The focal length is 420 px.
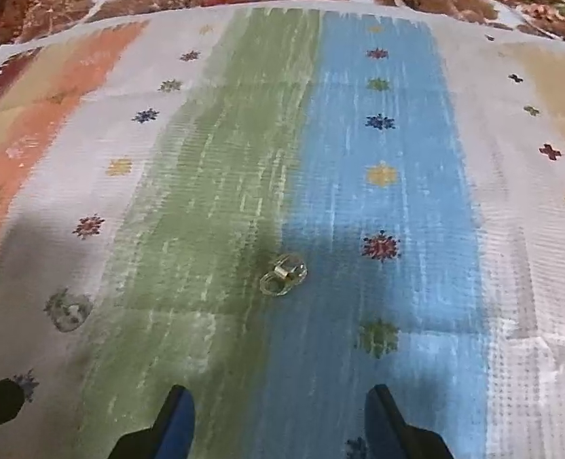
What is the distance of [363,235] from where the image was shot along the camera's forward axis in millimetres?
245

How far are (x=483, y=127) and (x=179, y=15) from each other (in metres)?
0.407

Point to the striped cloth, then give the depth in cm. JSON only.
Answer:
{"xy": [384, 127], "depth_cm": 30.8}

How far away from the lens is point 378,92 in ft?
1.117

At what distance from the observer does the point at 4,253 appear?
26.3 cm

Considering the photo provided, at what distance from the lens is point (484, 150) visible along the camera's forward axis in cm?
28.7

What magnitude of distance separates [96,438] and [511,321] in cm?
22.9

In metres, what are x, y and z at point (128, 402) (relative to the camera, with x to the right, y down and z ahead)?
(-0.079, 0.086, 0.188)

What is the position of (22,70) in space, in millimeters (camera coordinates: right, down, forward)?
(-363, -241, 480)

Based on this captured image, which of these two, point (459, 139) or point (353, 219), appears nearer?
point (353, 219)

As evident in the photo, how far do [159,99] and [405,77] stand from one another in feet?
0.734

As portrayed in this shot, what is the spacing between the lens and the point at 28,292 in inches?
9.38

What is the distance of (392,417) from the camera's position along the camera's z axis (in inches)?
3.72

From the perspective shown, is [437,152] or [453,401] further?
[437,152]

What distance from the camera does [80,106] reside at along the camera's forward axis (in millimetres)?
375

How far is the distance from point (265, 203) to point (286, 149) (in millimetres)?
54

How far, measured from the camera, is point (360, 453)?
0.542ft

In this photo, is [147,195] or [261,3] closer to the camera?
[147,195]
